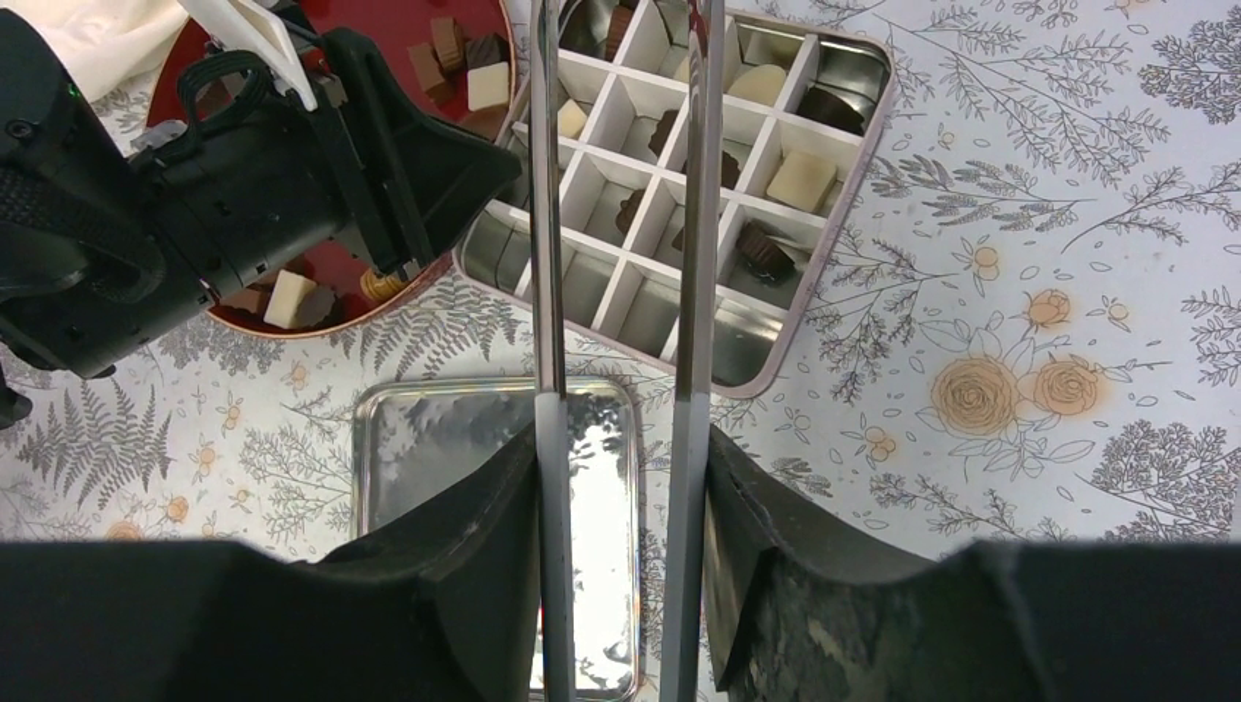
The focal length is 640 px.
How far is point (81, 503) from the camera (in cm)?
46.9
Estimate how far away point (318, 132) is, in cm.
22.6
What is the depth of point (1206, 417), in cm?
28.8
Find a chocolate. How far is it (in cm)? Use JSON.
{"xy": [820, 106], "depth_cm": 31.7}
